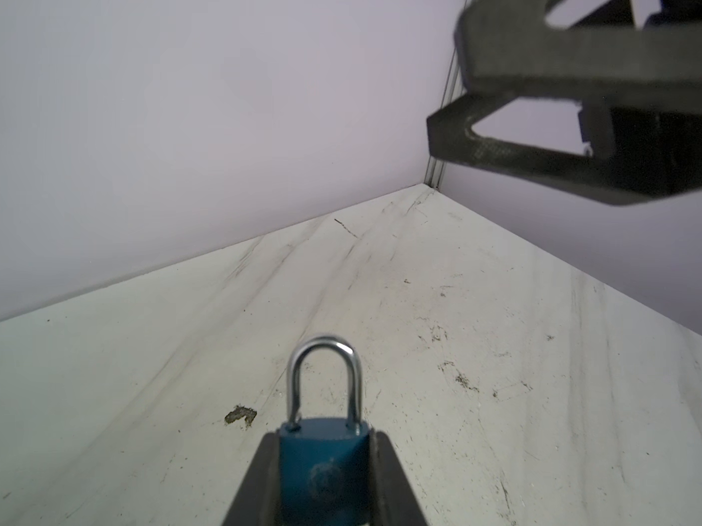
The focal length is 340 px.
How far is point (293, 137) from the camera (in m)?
0.563
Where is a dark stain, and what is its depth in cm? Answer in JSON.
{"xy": [241, 413], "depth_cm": 35.1}
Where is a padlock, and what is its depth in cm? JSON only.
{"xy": [324, 444], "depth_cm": 8.1}
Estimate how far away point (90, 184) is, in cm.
43.1
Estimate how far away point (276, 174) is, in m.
0.579
